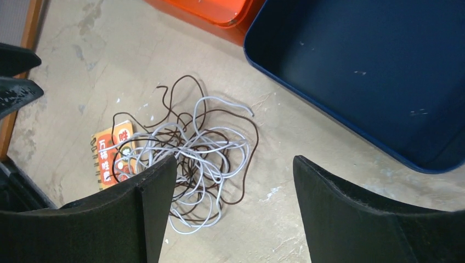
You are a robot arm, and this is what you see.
If someone slid the dark blue tray at (365, 56) over to the orange bin at (221, 13), would it travel up or down in the frame? Up.
In terms of the image's left and right, which way does the orange bin at (221, 13) go to reach the dark blue tray at (365, 56)? Right.
i'm wondering: would 50 millimeters forward leave the fingertips short of the dark blue tray at (365, 56)? Yes.
Would the gripper's fingertips pass the orange bin at (221, 13) on a forward move of 100 millimeters? No.
